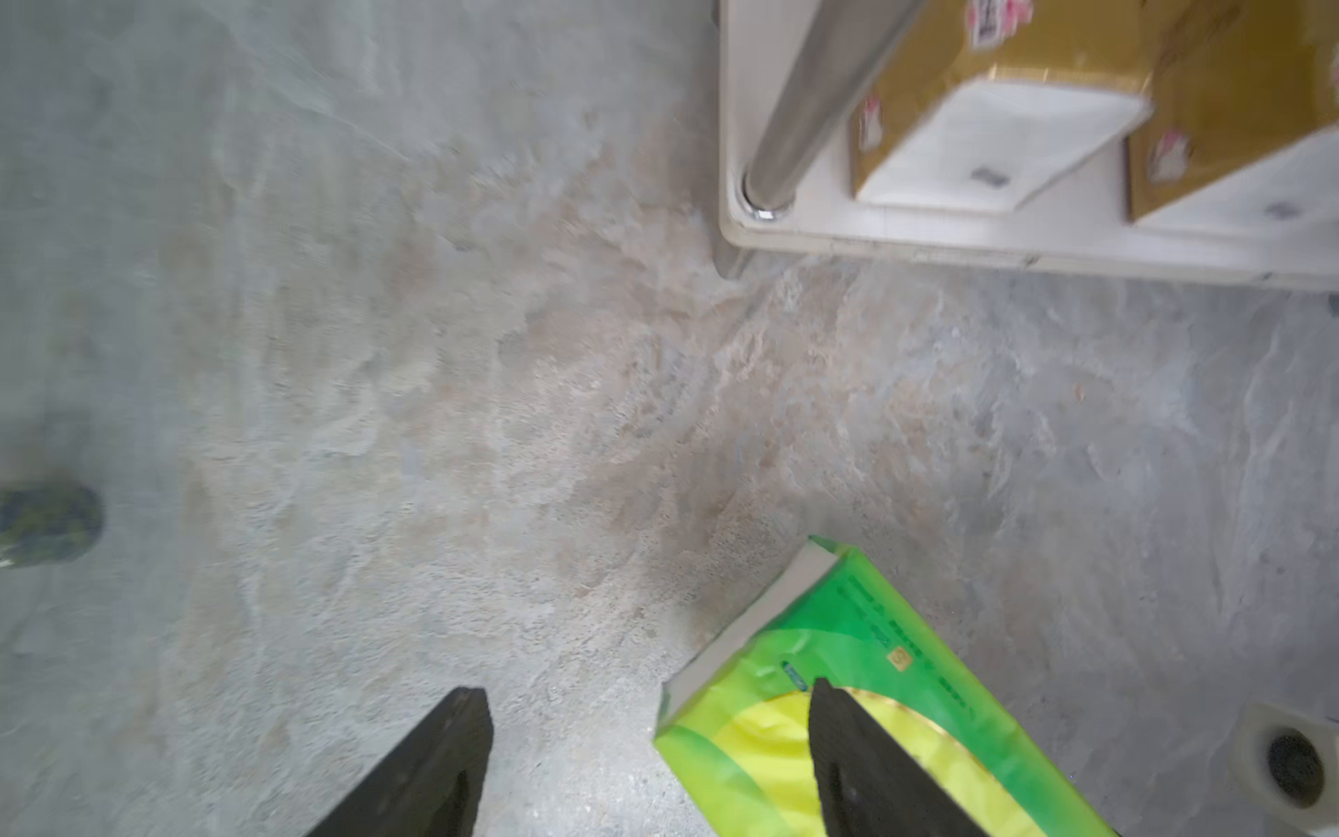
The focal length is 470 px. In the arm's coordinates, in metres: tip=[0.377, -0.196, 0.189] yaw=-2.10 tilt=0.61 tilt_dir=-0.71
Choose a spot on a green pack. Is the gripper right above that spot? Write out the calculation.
Green pack: at (830, 623)
Going straight down, the gripper lands at: (615, 572)
Offset right in the picture ≈ 0.064 m
Offset up in the picture ≈ 0.001 m
Picture right, in the arm's axes = (cos(yaw), sin(yaw)) = (cos(-2.10), sin(-2.10)) = (-0.505, -0.863)
Picture up, in the arm's axes = (-sin(yaw), cos(yaw)) = (0.863, -0.505)
Move = offset right · picture right + offset up · picture up = 0.064 · (-0.505, -0.863) + 0.001 · (0.863, -0.505) = (-0.031, -0.056) m
New position = tip + move = (0.377, -0.196) + (-0.031, -0.056) = (0.346, -0.252) m
Length of the move = √((-0.031)² + (-0.056)²) = 0.064 m
Lined up (within 0.02 m)? 0.064 ≥ 0.02, so no
